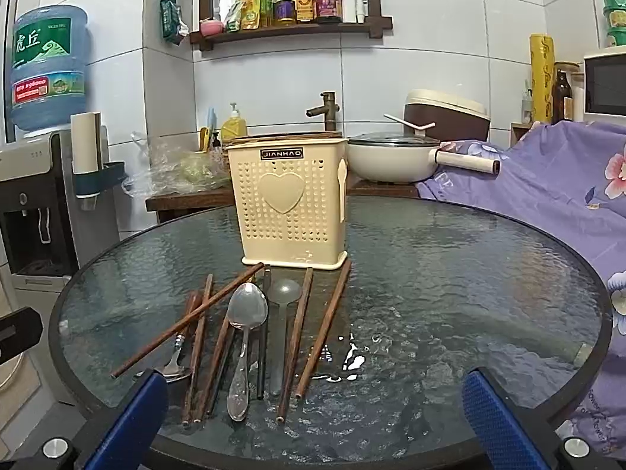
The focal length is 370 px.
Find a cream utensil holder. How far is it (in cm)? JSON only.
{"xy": [288, 188], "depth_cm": 42.1}
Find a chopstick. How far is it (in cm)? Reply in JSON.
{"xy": [255, 268], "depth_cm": 43.1}
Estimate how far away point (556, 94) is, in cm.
91.8
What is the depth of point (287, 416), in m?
0.23
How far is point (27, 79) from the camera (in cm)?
69.8
